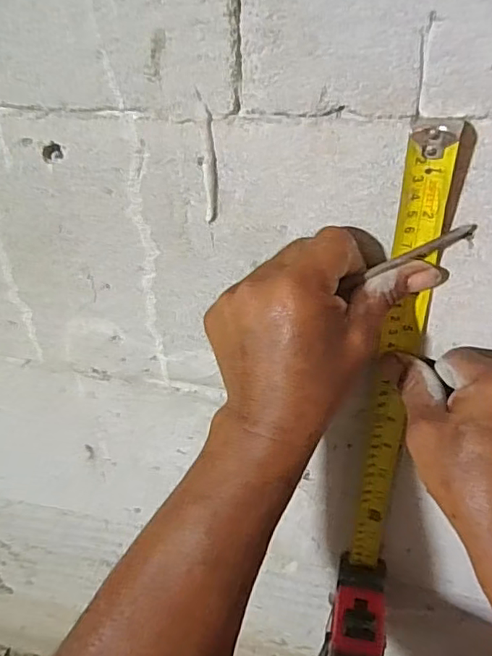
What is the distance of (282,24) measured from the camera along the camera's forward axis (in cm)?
25.5

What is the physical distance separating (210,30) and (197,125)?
0.046 m

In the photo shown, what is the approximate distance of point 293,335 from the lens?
27.2 centimetres

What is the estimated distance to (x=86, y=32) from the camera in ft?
0.913

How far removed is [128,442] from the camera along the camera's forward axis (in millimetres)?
481

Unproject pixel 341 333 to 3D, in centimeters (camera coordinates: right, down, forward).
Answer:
(4.7, 0.3, 28.0)

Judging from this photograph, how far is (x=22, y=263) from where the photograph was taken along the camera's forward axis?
386mm

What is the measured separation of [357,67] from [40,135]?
0.183m

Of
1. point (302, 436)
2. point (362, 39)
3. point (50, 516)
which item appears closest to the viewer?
point (362, 39)

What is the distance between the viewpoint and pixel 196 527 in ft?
0.912

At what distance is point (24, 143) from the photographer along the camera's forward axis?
1.069ft

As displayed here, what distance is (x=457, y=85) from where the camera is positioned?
9.98 inches

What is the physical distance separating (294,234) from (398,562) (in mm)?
306

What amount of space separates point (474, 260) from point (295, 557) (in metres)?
0.338

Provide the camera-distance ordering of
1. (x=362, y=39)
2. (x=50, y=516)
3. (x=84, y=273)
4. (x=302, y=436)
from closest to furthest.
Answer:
1. (x=362, y=39)
2. (x=302, y=436)
3. (x=84, y=273)
4. (x=50, y=516)

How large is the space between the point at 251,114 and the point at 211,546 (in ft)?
0.707

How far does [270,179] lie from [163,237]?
0.079m

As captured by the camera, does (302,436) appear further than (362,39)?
Yes

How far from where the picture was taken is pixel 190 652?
260mm

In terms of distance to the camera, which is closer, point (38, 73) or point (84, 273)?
point (38, 73)

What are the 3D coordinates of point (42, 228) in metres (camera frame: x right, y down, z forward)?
(-0.133, -0.065, 0.362)

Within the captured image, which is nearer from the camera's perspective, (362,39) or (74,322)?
(362,39)

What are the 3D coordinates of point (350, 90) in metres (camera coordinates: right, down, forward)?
(0.050, -0.113, 0.265)
